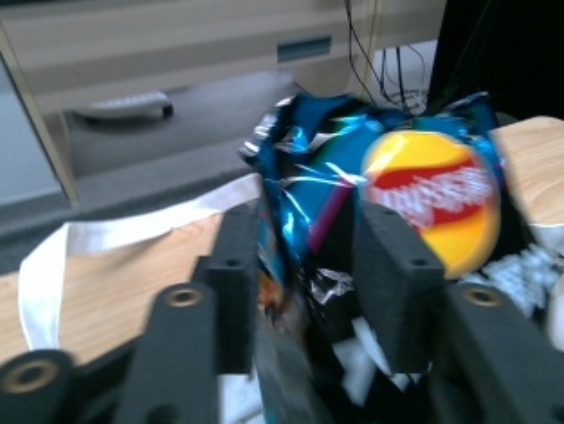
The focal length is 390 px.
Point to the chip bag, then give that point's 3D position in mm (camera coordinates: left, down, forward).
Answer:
[388, 177], at (-39, -13, 145)

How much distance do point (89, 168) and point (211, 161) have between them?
1.576ft

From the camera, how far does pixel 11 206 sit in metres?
1.253

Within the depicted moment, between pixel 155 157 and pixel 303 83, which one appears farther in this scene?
pixel 303 83

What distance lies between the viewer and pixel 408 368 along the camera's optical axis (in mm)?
82

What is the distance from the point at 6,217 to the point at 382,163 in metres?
1.487

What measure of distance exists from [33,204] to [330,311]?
1440 millimetres

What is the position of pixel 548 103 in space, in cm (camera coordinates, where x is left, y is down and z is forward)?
(-90.5, -36.7, 135.6)

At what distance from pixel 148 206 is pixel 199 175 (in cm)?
23.5

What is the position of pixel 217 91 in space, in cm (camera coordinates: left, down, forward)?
(34.1, -63.0, 203.1)

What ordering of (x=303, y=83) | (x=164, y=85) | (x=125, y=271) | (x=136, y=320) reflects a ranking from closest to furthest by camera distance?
(x=136, y=320) < (x=125, y=271) < (x=164, y=85) < (x=303, y=83)

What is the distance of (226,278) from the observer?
0.076 meters

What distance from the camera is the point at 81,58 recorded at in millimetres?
1103

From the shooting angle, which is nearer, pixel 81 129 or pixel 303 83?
pixel 81 129

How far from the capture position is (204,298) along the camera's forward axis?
0.067 metres

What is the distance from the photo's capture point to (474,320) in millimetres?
62

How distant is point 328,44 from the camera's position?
142.5 cm

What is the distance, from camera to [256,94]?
1.998m
